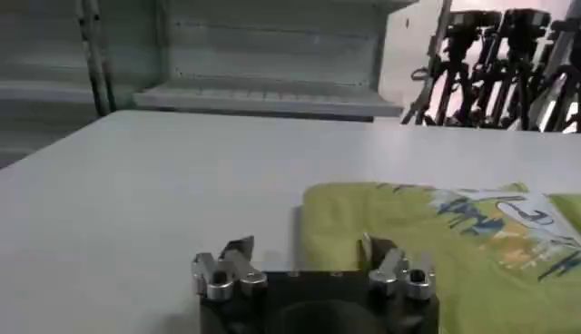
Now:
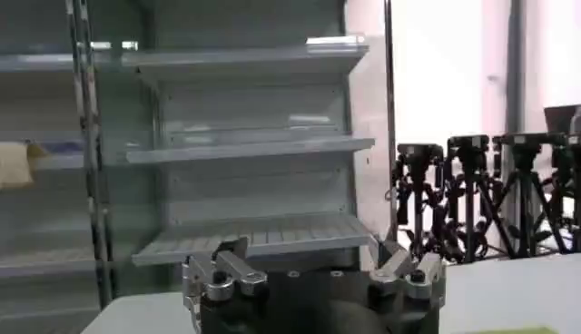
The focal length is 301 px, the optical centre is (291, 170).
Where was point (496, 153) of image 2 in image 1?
[548, 43]
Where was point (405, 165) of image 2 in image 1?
[445, 38]
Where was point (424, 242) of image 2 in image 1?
[444, 125]
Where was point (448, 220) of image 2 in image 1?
[474, 108]
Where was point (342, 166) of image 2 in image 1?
[372, 34]
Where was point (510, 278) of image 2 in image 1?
[561, 144]
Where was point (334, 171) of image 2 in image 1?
[362, 38]
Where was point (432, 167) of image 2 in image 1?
[478, 43]
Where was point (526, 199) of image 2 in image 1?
[566, 97]
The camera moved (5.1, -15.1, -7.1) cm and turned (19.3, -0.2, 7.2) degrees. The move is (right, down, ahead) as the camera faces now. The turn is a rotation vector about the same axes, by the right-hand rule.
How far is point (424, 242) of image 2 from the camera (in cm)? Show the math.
In image 1: (444, 125)
Lens distortion: small
With the camera's turn undone = (444, 125) rotated by (-19.3, 0.2, -7.2) degrees = (444, 208)
Shift in y = 208 - 242 = -34 px
Pixels from centre = 208 - 170 = 38 px
Depth = (focal length · move down - pixels from centre · move ahead) / shift = (301 · (-15.1) - 38 · (-7.1)) / (-34) = (-4545.1 - (-269.8)) / (-34) = -4275.3 / (-34) = 125.7 cm
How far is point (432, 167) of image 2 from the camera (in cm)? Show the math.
In image 1: (478, 43)
Lens distortion: small
With the camera's turn undone = (478, 43) rotated by (-19.3, 0.2, -7.2) degrees = (453, 131)
Shift in y = 131 - 167 = -36 px
Pixels from centre = 131 - 170 = -39 px
Depth = (focal length · move down - pixels from centre · move ahead) / shift = (301 · (-15.1) - (-39) · (-7.1)) / (-36) = (-4545.1 - 276.9) / (-36) = -4822 / (-36) = 133.9 cm
